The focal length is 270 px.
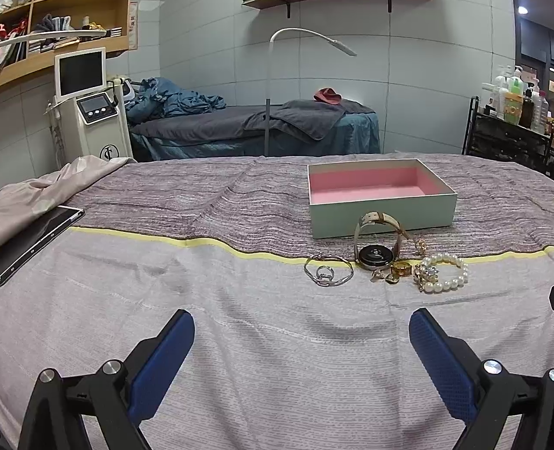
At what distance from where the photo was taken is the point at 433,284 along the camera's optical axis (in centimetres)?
22.7

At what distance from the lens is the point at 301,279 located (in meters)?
0.270

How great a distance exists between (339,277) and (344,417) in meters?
0.151

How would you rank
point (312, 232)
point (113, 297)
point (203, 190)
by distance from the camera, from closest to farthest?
point (113, 297), point (312, 232), point (203, 190)

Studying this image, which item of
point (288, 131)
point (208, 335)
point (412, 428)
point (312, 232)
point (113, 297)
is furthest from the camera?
point (288, 131)

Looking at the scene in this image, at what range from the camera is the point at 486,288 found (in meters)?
0.204

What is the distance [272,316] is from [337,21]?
1741 millimetres

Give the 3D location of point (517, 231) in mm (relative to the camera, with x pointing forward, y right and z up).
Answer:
(265, 341, -6)

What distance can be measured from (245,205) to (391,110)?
1.348 meters

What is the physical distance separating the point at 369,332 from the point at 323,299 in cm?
5.8

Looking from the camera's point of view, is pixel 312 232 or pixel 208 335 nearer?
pixel 208 335

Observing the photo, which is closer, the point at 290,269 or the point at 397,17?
the point at 290,269

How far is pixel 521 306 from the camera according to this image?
6.54 inches

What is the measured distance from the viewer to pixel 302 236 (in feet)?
1.129

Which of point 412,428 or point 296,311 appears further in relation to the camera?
point 296,311

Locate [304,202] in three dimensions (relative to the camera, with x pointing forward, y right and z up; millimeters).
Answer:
(430, 45, 36)

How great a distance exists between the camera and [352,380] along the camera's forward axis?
162mm

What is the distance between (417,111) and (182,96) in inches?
62.54

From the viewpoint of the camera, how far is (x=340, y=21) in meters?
1.260

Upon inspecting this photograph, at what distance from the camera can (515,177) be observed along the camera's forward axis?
0.419 metres

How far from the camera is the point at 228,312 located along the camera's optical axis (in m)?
0.225

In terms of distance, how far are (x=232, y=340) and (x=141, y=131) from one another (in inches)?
72.64

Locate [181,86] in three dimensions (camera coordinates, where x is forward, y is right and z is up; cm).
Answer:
(227.3, -96.6, 137.4)
